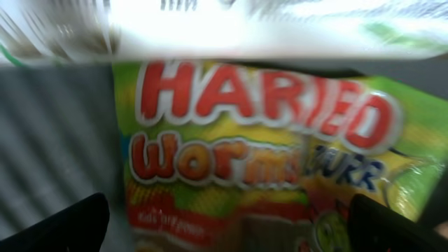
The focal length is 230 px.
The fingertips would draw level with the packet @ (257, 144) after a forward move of 0.015 meters.
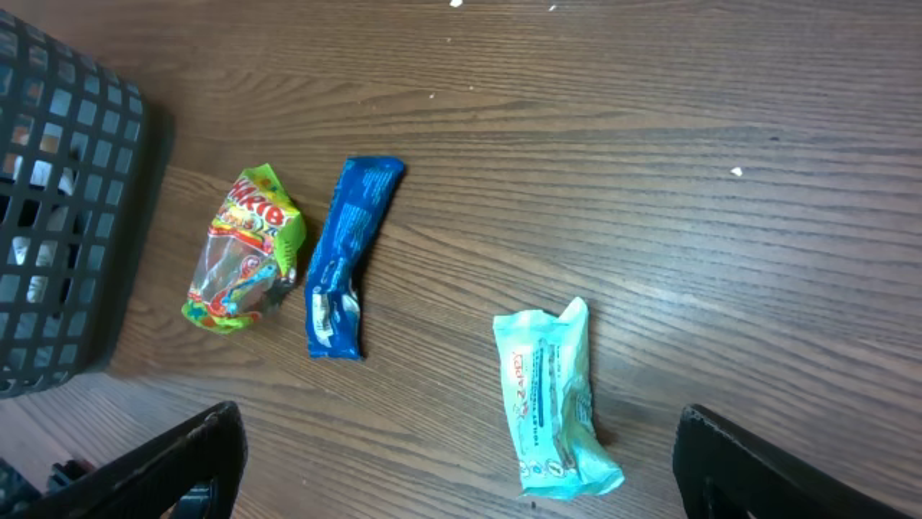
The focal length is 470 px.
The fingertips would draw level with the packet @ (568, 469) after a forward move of 0.131 meters.
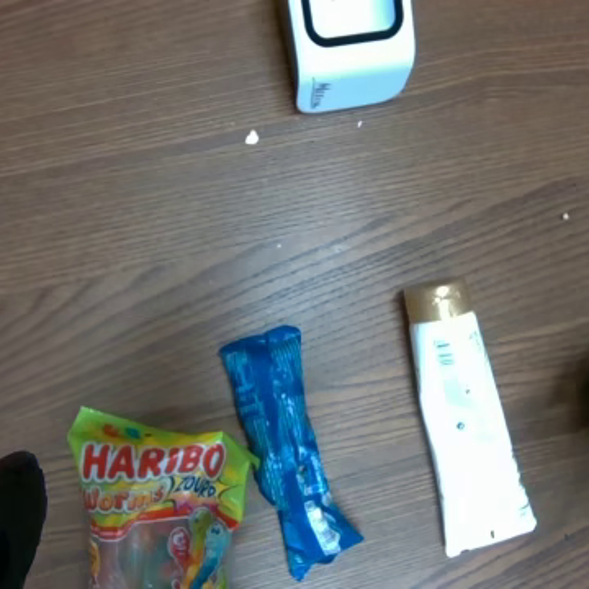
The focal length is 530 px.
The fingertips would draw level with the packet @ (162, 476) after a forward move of 0.201 meters.
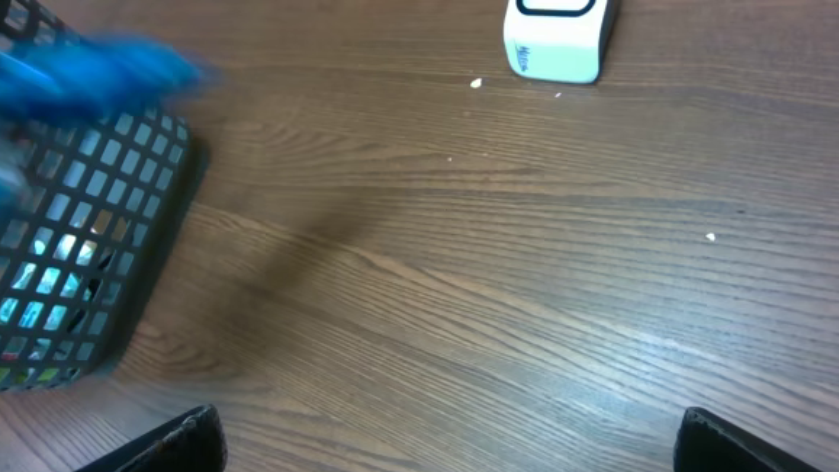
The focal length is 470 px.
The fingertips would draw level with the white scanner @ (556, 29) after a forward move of 0.382 meters.
